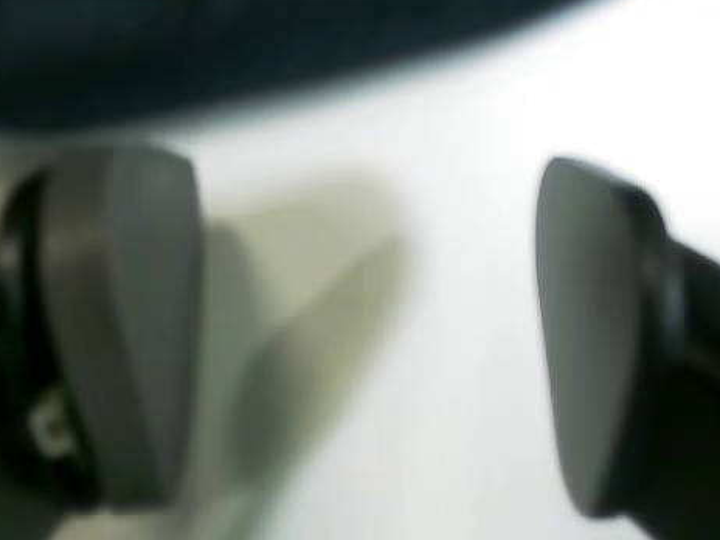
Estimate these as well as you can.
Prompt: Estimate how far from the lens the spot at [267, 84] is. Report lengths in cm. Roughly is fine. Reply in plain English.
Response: The camera sees the spot at [267, 84] at a depth of 12 centimeters.

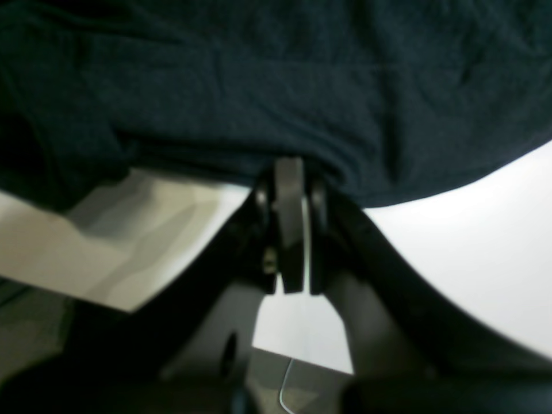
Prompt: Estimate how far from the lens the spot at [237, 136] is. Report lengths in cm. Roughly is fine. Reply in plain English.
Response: The camera sees the spot at [237, 136] at a depth of 14 centimeters.

